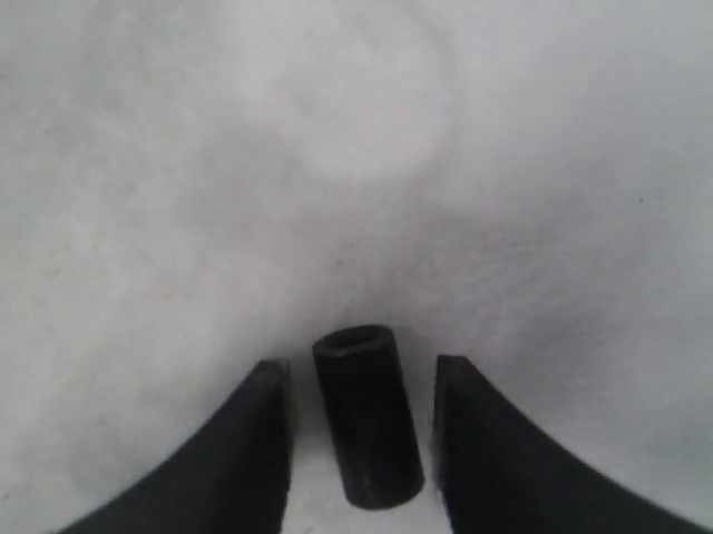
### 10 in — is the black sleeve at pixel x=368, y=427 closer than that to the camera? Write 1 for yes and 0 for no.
1

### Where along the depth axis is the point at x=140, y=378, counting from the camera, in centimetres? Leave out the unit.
11.7

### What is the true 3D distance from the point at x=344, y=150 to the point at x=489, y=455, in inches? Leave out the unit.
2.8

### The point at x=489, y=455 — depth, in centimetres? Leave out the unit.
7.9

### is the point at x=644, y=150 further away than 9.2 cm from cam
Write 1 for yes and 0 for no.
1

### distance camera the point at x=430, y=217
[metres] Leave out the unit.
0.129

